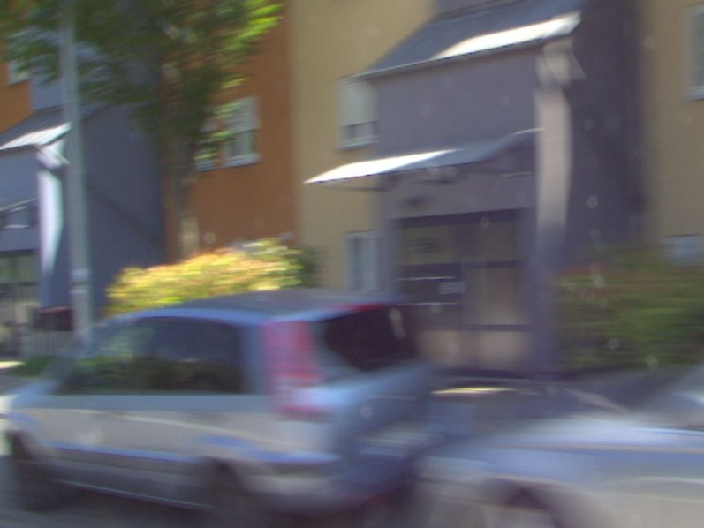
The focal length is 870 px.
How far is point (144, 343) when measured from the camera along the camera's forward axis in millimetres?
6097

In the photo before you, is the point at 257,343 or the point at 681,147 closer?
the point at 257,343

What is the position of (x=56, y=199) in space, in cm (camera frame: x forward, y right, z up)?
(1828, -555, 116)

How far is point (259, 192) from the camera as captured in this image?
17.8 m

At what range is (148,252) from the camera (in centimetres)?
1963

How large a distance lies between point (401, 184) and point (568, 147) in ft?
7.95

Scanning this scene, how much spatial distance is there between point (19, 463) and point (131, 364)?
1.65 meters

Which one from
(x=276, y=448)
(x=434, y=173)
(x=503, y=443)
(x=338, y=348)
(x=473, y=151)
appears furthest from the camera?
(x=434, y=173)

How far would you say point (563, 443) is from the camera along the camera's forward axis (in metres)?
3.80

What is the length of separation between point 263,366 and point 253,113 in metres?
13.2

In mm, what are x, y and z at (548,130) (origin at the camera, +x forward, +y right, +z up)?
(10328, 2364, 1568)

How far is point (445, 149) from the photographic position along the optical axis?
10869 mm

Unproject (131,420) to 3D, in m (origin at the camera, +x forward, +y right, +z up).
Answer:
(6.10, -1.42, -1.00)

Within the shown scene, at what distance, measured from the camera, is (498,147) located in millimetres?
10330

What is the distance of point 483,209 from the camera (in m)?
11.0

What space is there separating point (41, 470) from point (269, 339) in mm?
2706

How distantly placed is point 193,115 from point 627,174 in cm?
692

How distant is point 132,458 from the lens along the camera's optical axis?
6057mm

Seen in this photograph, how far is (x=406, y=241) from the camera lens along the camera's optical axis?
1225cm

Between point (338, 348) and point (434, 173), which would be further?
point (434, 173)

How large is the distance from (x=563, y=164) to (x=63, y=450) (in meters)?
6.52

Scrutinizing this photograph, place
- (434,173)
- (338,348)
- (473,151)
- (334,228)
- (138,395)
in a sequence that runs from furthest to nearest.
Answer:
(334,228) → (434,173) → (473,151) → (138,395) → (338,348)

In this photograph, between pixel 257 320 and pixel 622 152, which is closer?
pixel 257 320
